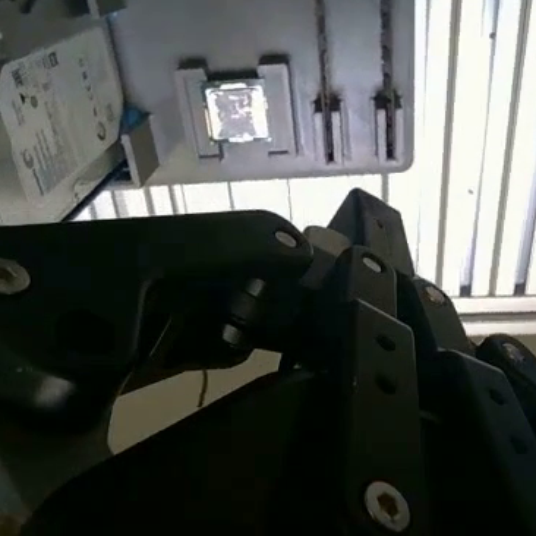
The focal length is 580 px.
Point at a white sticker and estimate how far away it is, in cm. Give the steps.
Location: (60, 100)
Opposite edges: (43, 49), (83, 168)
Size in the image = √((83 − 43)² + (168 − 49)²) = 126 px
Actual size ≈ 5.8 cm
Depth = focal length × actual size ÷ size in the image = 580 × 5.8 ÷ 126 = 26.7 cm
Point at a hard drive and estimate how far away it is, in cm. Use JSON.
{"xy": [2, 73], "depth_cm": 22.8}
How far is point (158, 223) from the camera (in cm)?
9.7
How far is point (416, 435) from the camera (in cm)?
7.5
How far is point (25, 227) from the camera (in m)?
0.08
